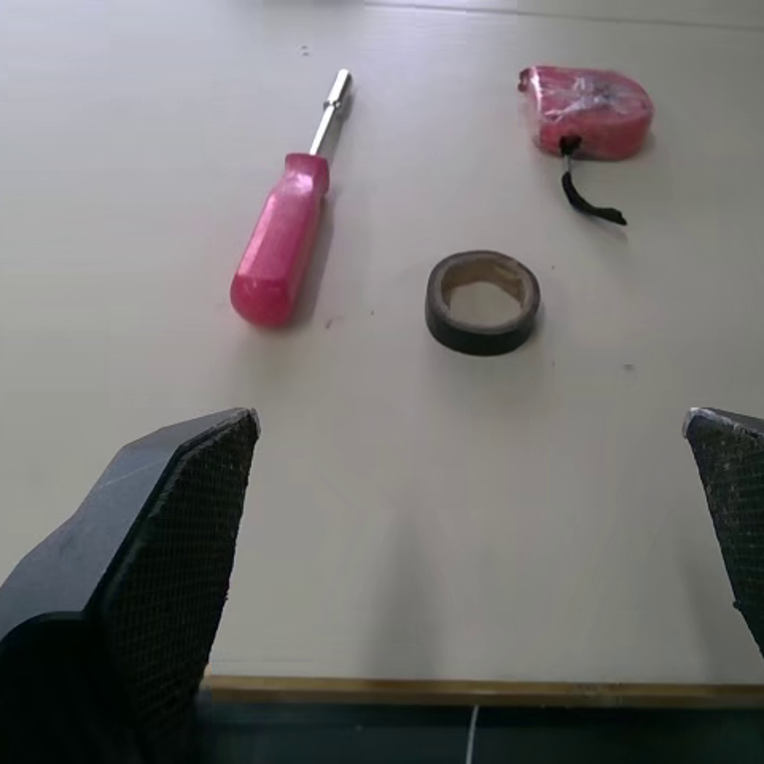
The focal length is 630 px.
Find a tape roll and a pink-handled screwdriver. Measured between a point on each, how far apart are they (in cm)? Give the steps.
Tape roll: at (481, 266), depth ≈ 23.4 cm
Pink-handled screwdriver: at (276, 258), depth ≈ 21.1 cm
Difference in the image plane ≈ 7.2 cm
Depth difference = 23.4 − 21.1 = 2.3 cm
Distance = √(difference in the image plane² + depth difference²) = √(7.2² + 2.3²) = 7.6 cm
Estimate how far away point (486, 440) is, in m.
0.196
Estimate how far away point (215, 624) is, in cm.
8.2
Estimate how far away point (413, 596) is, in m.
0.167
